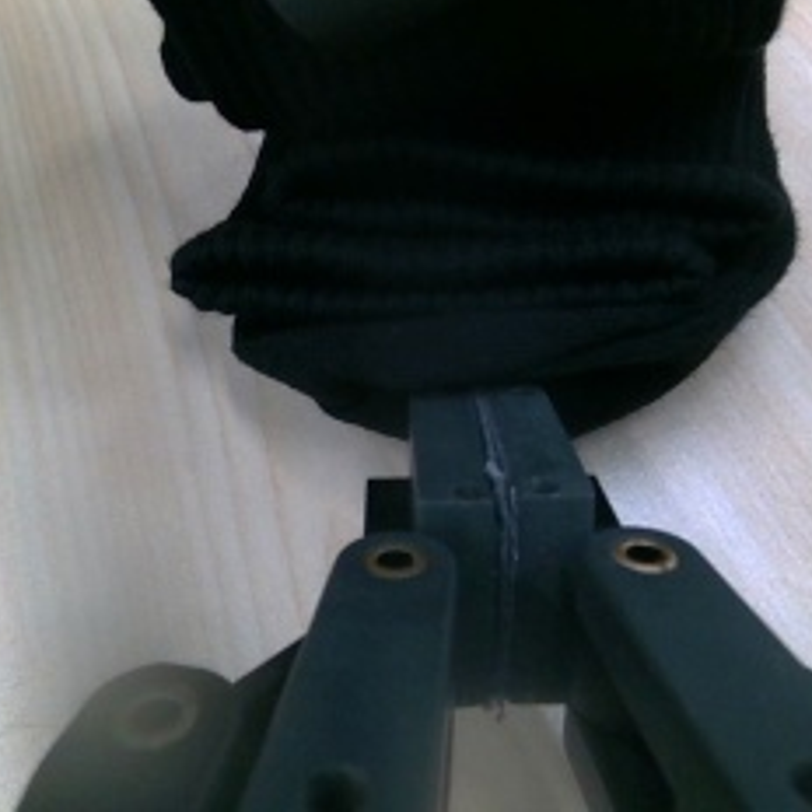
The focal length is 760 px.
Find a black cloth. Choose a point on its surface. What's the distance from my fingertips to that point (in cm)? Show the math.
Where the fingertips would meet: at (465, 435), depth ≈ 11.2 cm
Black cloth: at (505, 225), depth ≈ 10.7 cm
Forward = object depth − fingertip depth = 10.7 − 11.2 = -0.5 cm
Right of the fingertips ≈ 0.5 cm
Down from the fingertips ≈ -3.0 cm
Straight-line distance = √(forward² + right² + down²) = √((-0.5)² + 0.5² + (-3.0)²) = 3.1 cm
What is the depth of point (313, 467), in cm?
11.9
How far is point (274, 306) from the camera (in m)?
0.097
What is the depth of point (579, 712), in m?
0.072
